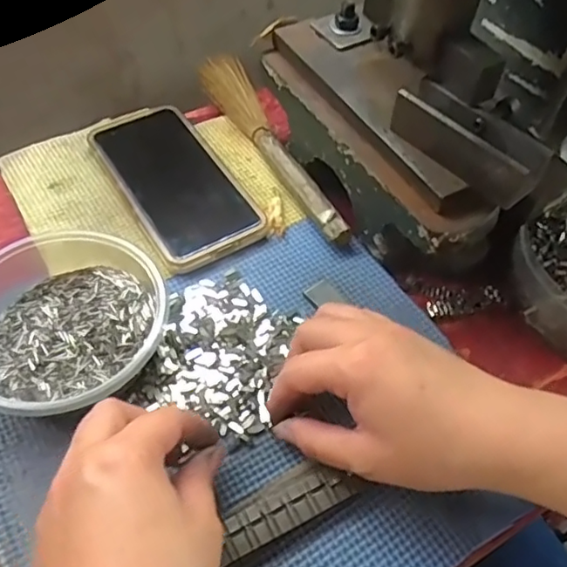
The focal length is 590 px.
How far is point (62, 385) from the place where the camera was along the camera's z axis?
12.31 inches

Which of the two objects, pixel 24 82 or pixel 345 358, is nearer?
pixel 345 358

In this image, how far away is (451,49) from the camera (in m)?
0.34

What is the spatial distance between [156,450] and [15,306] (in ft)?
0.52

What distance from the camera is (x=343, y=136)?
38.3cm

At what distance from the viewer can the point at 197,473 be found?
0.892 feet

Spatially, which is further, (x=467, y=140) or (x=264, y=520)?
(x=467, y=140)

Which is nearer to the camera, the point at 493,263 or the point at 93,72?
the point at 493,263

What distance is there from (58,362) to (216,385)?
8.8 cm

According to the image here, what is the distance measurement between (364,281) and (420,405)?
14.7 cm

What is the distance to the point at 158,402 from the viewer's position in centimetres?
33.1

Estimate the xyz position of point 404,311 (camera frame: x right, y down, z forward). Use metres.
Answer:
(0.079, 0.018, 0.383)

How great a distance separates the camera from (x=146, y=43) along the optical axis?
602 millimetres

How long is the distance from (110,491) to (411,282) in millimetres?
249

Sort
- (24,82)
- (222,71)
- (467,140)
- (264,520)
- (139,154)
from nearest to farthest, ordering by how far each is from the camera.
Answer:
(264,520)
(467,140)
(139,154)
(222,71)
(24,82)

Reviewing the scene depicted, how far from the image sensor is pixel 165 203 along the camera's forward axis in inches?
16.20

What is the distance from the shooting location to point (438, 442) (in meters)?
0.26

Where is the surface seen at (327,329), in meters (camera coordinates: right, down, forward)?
(0.023, 0.024, 0.309)

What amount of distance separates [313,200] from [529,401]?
20.4cm

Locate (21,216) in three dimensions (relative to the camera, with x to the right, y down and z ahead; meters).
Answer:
(-0.188, -0.048, 0.421)

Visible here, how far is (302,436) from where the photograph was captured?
0.989 ft

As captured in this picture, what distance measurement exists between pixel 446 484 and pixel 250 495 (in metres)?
0.10

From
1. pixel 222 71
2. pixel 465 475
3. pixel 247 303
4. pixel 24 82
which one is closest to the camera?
pixel 465 475
